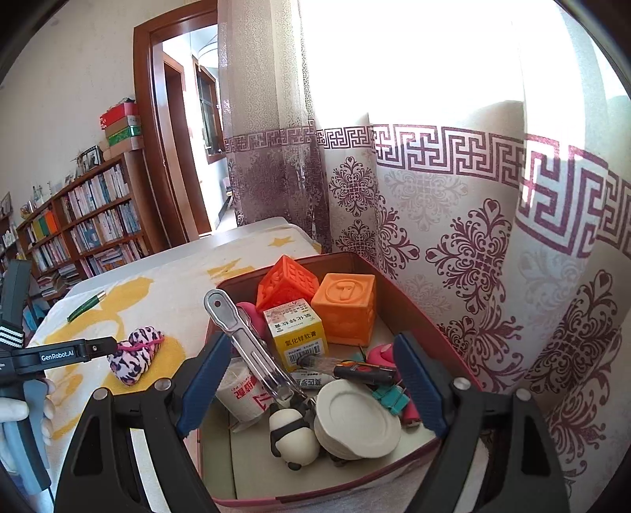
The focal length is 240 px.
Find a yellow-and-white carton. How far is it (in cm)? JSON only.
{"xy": [298, 336], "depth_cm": 20.0}
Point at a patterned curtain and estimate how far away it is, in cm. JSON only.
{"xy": [473, 245], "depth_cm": 22.9}
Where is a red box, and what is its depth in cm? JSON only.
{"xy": [417, 315], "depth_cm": 18.6}
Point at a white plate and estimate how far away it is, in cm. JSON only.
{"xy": [355, 418], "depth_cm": 13.5}
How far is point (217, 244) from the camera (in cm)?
57.9
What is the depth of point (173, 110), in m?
1.805
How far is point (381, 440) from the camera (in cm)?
12.2
